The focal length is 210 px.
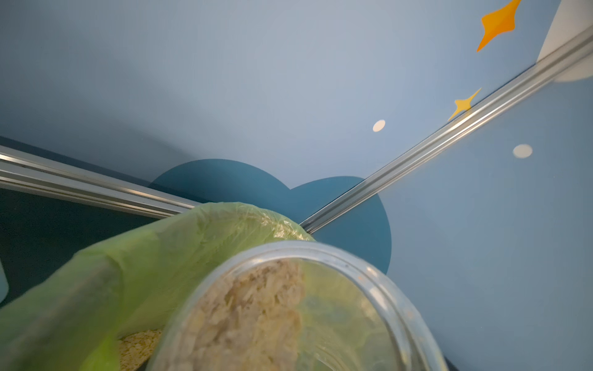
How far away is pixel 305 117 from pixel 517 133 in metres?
0.410

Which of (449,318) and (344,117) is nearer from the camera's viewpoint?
(344,117)

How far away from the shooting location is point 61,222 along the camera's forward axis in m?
0.275

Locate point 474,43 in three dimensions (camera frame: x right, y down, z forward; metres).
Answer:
(0.246, -0.200, 0.281)

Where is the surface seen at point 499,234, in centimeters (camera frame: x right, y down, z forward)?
(37.2, 5.6, 37.2)

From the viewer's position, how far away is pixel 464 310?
0.387 metres

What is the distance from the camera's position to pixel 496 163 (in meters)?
0.394

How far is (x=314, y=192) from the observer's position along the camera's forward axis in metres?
0.467

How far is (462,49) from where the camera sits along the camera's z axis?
0.933 feet

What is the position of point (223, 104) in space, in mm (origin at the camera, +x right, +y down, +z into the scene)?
(-86, -110, 255)

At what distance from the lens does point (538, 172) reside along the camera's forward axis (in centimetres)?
36.1

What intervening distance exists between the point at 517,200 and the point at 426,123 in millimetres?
203

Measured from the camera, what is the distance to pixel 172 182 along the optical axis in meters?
0.334

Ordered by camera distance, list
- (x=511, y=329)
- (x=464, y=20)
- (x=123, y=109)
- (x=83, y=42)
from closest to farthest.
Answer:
(x=83, y=42) → (x=123, y=109) → (x=464, y=20) → (x=511, y=329)

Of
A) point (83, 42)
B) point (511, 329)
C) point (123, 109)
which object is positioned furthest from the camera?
point (511, 329)

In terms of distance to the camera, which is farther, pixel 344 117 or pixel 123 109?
pixel 344 117

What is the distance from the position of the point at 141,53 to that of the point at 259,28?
0.112m

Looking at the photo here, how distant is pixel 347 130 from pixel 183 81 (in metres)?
0.241

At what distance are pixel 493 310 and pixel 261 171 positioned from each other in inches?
18.45

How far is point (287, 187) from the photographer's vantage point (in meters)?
0.428

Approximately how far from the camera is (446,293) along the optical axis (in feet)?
1.333

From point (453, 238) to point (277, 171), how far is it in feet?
1.206
